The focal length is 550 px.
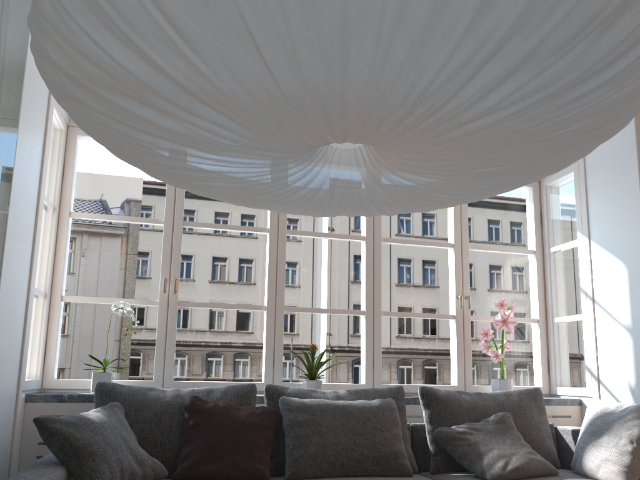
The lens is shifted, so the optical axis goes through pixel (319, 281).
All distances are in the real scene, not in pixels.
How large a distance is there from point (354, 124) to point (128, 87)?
455 mm

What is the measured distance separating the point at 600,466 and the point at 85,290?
6040cm

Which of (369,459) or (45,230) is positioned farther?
(45,230)

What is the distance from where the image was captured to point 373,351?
12.5 ft

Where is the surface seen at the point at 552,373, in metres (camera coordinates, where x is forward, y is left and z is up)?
(4.07, -1.71, -0.68)

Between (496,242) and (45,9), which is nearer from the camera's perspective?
(45,9)

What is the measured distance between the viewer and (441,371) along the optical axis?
51.4m

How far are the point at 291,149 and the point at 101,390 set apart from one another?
2.02 metres

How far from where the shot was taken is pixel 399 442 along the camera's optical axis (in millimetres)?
2871

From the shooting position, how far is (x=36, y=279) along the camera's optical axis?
2650 centimetres

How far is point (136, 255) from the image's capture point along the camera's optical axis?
5822 centimetres

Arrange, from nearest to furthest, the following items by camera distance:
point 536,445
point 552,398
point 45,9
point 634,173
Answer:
point 45,9 → point 536,445 → point 634,173 → point 552,398

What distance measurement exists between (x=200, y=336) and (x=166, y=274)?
56085 mm

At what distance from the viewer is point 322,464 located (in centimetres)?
270

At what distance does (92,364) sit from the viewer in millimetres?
56283

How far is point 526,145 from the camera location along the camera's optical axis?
126 centimetres

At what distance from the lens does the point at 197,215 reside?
5975cm

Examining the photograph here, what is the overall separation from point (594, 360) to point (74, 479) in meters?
3.17

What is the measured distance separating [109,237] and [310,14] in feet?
202

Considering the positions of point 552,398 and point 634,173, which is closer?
point 634,173

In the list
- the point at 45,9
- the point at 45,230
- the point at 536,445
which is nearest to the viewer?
the point at 45,9

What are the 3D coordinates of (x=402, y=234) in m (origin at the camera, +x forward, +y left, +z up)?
(54.60, -8.18, 4.69)

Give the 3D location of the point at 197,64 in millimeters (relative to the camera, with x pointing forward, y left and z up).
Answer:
(981, 217, 386)
